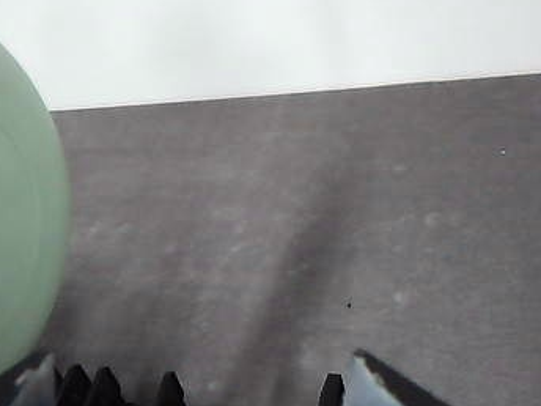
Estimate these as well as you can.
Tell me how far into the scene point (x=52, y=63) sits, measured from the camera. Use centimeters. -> around 83.2 cm
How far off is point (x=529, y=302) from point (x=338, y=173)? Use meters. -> around 0.214 m
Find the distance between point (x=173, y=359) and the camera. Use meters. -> around 0.559 m
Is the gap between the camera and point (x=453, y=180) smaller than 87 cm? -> yep
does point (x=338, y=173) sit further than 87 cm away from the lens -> nope
